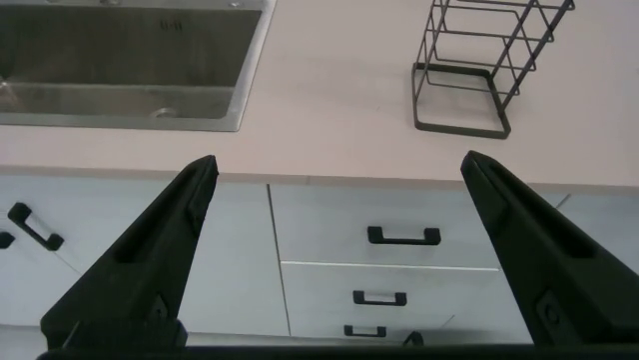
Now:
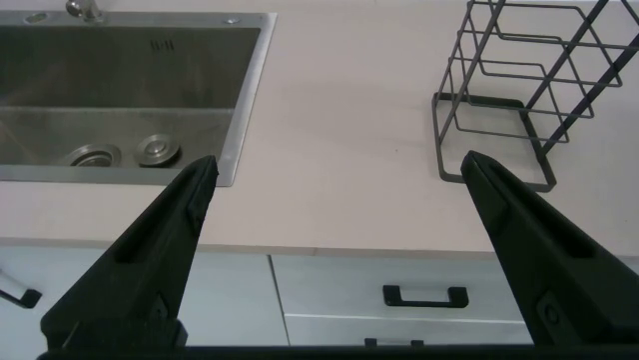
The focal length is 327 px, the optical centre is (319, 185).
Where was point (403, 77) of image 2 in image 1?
[387, 52]
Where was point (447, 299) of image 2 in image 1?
[423, 237]
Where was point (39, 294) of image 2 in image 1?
[62, 240]
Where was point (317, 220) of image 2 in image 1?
[310, 156]
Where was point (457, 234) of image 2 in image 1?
[427, 168]
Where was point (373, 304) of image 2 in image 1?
[359, 248]
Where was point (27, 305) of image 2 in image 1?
[52, 247]
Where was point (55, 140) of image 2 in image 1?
[69, 112]
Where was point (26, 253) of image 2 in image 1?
[58, 189]
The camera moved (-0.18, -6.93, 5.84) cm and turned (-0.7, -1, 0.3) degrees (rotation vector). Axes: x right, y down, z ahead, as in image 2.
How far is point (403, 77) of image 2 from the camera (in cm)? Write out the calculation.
Match in image 1: (387, 52)
Lens distortion: small
Corrected for the turn = (387, 52) rotated by (0.7, 1, -0.3) degrees = (393, 46)
Shift in y = 46 - 77 = -31 px
Pixels from centre = 46 - 185 = -139 px
Depth = (focal length × move down - pixels from centre × move ahead) / shift = (327 × (-6.93) - (-139) × 5.84) / (-31) = (-2266.11 - (-811.76)) / (-31) = -1454.35 / (-31) = 46.9 cm
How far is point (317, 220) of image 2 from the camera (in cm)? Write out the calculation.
Match in image 1: (310, 156)
Lens distortion: small
Corrected for the turn = (310, 156) rotated by (0.7, 1, -0.3) degrees = (316, 152)
Shift in y = 152 - 220 = -68 px
Pixels from centre = 152 - 185 = -33 px
Depth = (focal length × move down - pixels from centre × move ahead) / shift = (327 × (-6.93) - (-33) × 5.84) / (-68) = (-2266.11 - (-192.72)) / (-68) = -2073.39 / (-68) = 30.5 cm
